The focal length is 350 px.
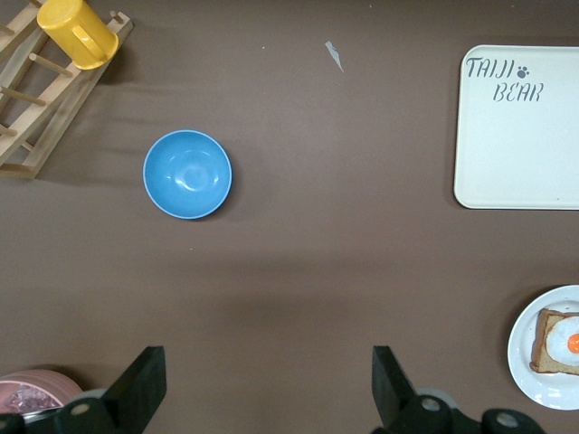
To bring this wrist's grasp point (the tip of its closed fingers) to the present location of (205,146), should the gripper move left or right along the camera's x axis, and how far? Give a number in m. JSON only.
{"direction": "left", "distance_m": 0.125}

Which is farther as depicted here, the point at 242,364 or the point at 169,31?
the point at 242,364

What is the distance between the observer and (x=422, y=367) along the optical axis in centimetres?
61.9

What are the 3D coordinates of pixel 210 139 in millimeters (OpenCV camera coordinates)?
(-123, -122, 526)

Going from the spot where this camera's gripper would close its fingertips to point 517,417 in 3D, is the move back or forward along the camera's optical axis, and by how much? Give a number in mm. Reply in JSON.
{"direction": "back", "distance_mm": 71}

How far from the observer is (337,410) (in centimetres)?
62.3

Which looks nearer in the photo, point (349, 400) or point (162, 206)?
point (162, 206)

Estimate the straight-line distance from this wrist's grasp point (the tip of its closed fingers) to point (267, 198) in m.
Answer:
0.434

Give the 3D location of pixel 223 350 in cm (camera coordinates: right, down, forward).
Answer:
(-12.1, 22.6, 60.9)

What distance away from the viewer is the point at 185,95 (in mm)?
567

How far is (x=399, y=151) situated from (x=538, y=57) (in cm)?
27.2

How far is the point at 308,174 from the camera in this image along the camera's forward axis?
58.3 centimetres

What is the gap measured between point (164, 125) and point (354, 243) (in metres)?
0.371

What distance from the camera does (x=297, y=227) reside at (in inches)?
23.28

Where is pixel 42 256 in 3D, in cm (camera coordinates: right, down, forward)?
(-42.3, 6.0, 58.8)

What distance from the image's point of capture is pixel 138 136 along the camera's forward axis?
572mm

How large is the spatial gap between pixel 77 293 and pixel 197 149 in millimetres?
325

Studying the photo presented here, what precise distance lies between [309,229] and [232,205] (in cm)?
13.5

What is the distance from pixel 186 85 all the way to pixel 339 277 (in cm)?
40.6

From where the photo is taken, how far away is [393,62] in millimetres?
568

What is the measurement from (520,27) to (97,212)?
0.761m

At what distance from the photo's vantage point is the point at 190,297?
0.599 m

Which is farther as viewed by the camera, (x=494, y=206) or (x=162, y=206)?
(x=494, y=206)

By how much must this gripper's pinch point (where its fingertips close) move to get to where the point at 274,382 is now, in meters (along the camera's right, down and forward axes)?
(-0.021, 0.222, 0.452)

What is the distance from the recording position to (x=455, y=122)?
579 mm
